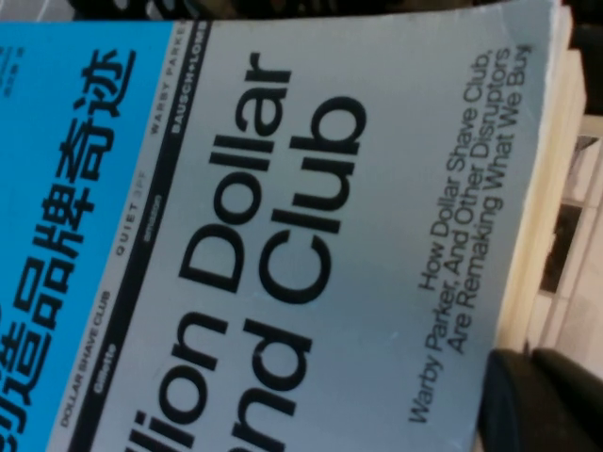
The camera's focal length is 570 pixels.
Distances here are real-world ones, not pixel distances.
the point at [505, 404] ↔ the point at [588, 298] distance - 65 mm
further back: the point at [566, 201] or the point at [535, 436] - The point at [566, 201]
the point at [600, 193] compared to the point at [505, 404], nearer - The point at [505, 404]
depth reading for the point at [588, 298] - 151 mm
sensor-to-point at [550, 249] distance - 158 mm
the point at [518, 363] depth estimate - 106 mm
